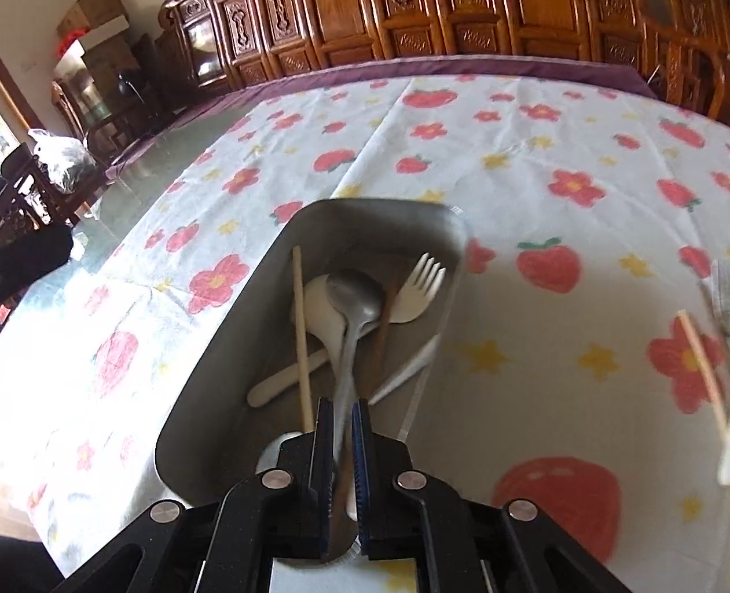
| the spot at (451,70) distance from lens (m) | 0.830 |
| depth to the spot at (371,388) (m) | 0.206 |
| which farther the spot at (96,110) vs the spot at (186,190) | spot at (96,110) |
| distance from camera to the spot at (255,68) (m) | 1.258 |
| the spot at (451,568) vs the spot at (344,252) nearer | spot at (451,568) |
